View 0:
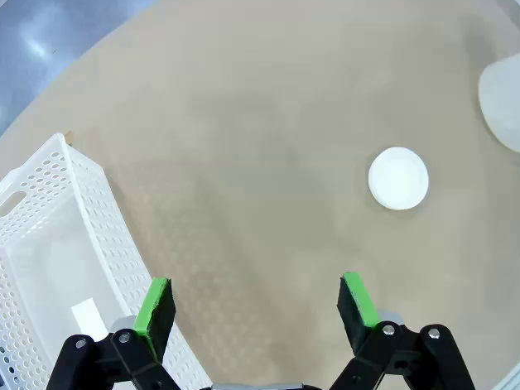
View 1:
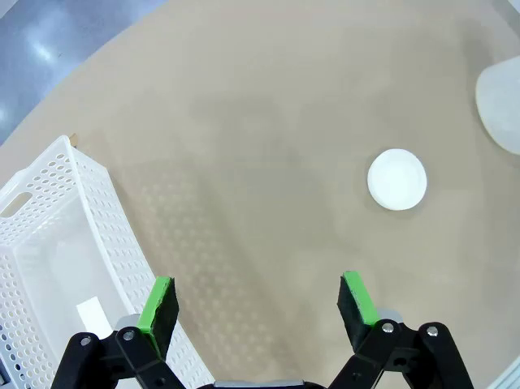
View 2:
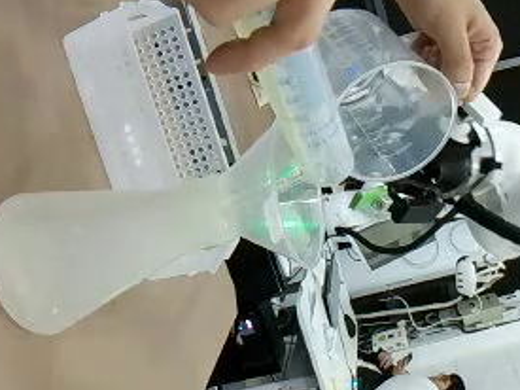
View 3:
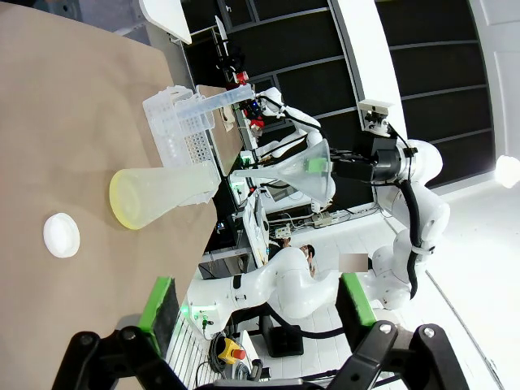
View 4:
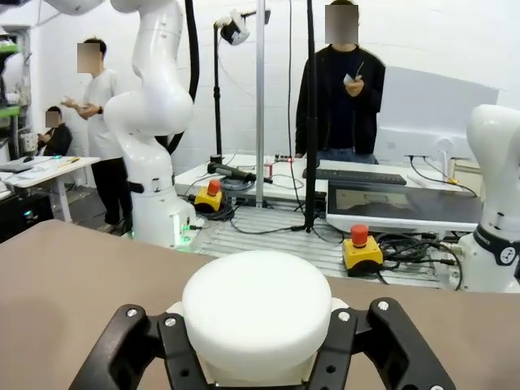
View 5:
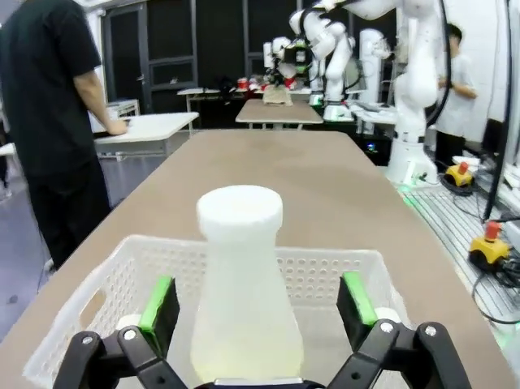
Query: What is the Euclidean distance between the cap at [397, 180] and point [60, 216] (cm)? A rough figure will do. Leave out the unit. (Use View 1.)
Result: 34
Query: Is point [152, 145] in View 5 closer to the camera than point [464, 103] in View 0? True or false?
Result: False
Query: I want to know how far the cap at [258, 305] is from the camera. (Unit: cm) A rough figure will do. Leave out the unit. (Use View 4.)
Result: 8
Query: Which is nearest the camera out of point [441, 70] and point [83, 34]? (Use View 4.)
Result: point [441, 70]
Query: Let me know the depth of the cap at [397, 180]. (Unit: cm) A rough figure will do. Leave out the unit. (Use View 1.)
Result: 24
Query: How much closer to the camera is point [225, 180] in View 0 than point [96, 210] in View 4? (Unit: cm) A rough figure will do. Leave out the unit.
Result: 267
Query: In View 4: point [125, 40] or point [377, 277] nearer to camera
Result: point [377, 277]
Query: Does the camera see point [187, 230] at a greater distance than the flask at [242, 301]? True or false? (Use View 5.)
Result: True
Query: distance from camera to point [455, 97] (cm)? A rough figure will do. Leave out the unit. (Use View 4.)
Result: 94
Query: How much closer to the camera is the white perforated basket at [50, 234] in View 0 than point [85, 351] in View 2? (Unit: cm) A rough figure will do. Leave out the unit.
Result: 28
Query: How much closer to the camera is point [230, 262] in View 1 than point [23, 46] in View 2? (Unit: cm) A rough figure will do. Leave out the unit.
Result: 33
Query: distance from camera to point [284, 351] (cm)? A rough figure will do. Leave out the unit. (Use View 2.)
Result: 286
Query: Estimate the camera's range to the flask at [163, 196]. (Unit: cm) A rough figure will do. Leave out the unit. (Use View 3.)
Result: 43
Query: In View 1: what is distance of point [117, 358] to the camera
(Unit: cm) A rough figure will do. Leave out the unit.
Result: 9
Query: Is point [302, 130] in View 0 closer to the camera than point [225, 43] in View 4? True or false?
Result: True
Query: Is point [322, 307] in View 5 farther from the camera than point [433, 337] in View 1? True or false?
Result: True
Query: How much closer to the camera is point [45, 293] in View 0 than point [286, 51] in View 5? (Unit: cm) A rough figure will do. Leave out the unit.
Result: 55
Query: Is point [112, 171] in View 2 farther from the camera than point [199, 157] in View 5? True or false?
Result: False
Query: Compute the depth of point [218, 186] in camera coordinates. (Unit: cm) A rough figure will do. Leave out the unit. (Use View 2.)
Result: 44
